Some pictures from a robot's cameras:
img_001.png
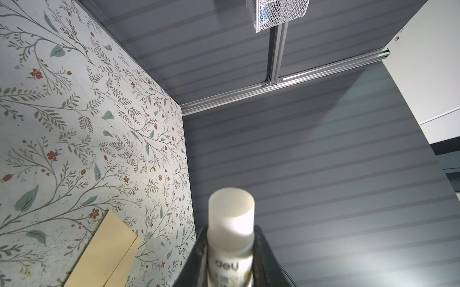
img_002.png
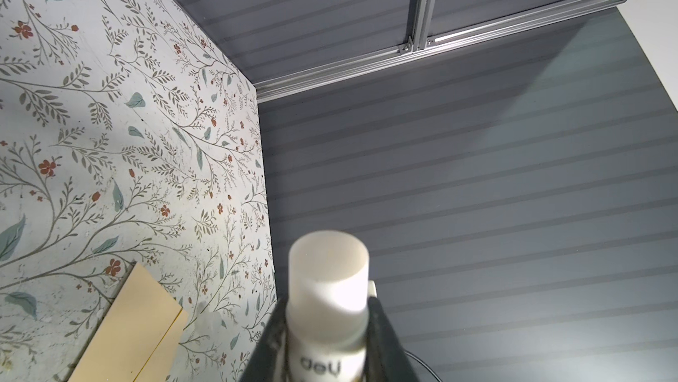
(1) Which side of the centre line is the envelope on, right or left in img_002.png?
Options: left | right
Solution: left
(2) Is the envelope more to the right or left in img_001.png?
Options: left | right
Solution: left
